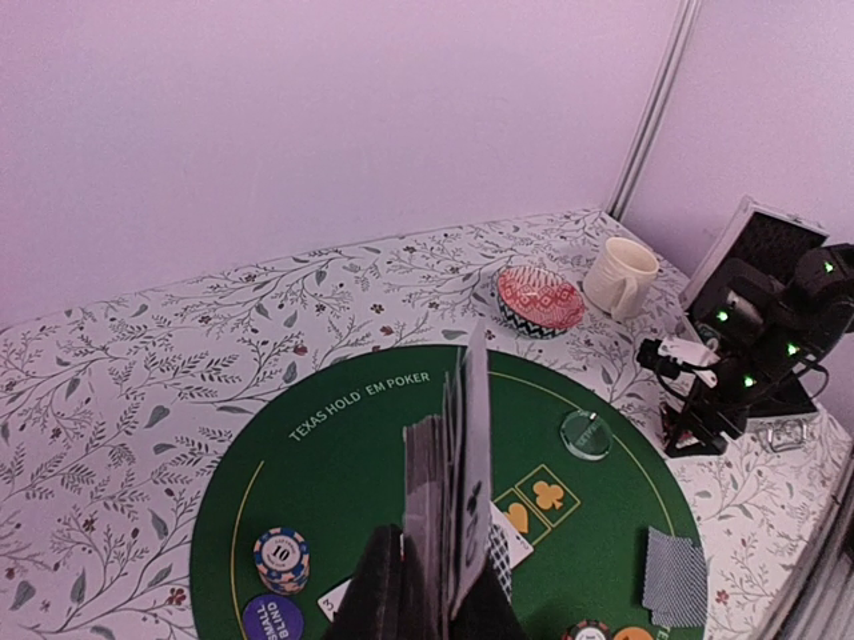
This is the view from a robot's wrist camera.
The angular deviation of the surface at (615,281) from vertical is 3 deg.
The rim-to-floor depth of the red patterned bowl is 4.2 centimetres.
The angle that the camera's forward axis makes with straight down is 48 deg.
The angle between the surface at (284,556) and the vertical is 89 deg.
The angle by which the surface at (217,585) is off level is 0 deg.
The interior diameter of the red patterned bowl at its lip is 11.0 centimetres.
